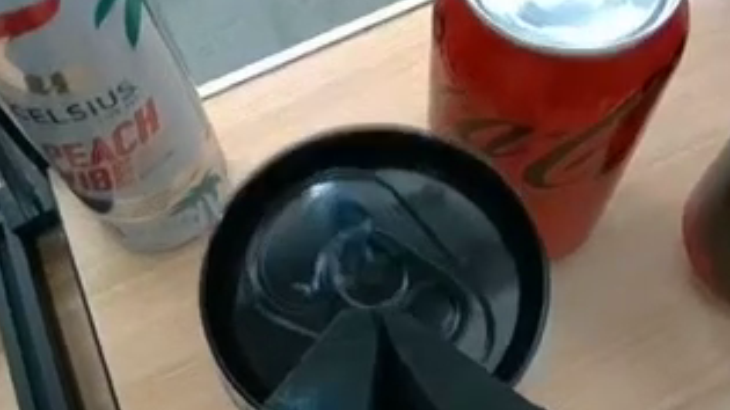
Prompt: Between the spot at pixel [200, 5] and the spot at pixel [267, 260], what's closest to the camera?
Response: Should be the spot at pixel [267, 260].

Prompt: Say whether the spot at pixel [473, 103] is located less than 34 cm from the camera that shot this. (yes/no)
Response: Yes.

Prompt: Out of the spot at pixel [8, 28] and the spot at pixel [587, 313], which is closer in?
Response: The spot at pixel [8, 28], I think.

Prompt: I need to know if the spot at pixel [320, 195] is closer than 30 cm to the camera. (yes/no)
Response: Yes.

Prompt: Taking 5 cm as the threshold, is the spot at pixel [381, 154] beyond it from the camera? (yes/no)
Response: Yes.

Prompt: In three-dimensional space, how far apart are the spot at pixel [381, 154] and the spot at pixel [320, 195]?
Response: About 1.3 cm, straight-line.

